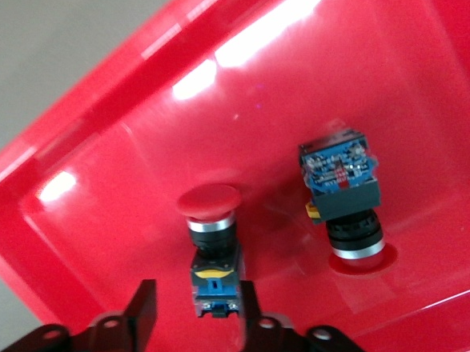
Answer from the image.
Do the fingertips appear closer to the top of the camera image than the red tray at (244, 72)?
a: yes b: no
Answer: b
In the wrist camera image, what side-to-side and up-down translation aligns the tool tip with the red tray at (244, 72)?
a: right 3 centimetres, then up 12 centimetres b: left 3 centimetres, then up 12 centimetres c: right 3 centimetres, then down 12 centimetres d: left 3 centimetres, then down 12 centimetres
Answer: a
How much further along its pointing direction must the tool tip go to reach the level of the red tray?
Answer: 2 centimetres
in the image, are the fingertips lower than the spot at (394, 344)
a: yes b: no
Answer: b
